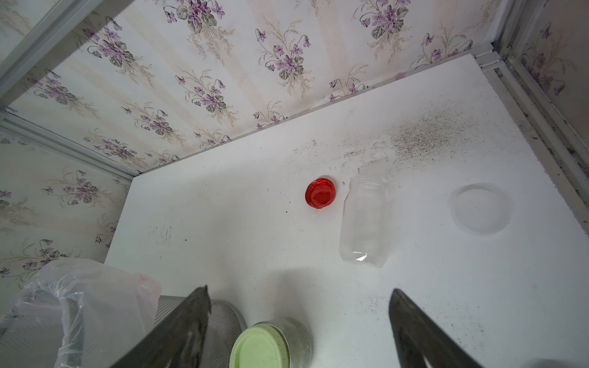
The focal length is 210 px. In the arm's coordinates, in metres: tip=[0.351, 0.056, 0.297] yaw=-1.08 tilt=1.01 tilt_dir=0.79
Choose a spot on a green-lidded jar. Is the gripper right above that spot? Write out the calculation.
Green-lidded jar: at (273, 344)
Spot straight below the gripper: (372, 299)
Gap right in the picture ~ -0.119 m
Gap up in the picture ~ -0.050 m
Picture right, in the arm's axes = (cos(yaw), sin(yaw)) = (cos(-1.08), sin(-1.08)) = (0.471, -0.882)
Picture up, in the arm's axes = (-sin(yaw), cos(yaw)) = (0.882, 0.471)
Move = gap right * picture right + gap up * picture up = -0.119 * (0.471, -0.882) + (-0.050) * (0.882, 0.471) = (-0.100, 0.081) m
Target = tip + move = (0.351, 0.056) + (-0.100, 0.081) = (0.251, 0.137) m
Length of the move = sqrt((-0.100)**2 + 0.081**2) = 0.129 m
Lined up (within 0.02 m)? 0.129 >= 0.02, so no
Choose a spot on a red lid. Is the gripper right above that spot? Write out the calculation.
Red lid: at (320, 196)
Spot straight below the gripper: (372, 299)
Gap right in the picture ~ -0.079 m
Gap up in the picture ~ 0.181 m
Picture right, in the arm's axes = (cos(yaw), sin(yaw)) = (cos(-1.08), sin(-1.08)) = (0.471, -0.882)
Picture up, in the arm's axes = (-sin(yaw), cos(yaw)) = (0.882, 0.471)
Move = gap right * picture right + gap up * picture up = -0.079 * (0.471, -0.882) + 0.181 * (0.882, 0.471) = (0.122, 0.155) m
Target = tip + move = (0.351, 0.056) + (0.122, 0.155) = (0.473, 0.211) m
Length of the move = sqrt(0.122**2 + 0.155**2) = 0.197 m
Lined up (within 0.02 m)? 0.197 >= 0.02, so no
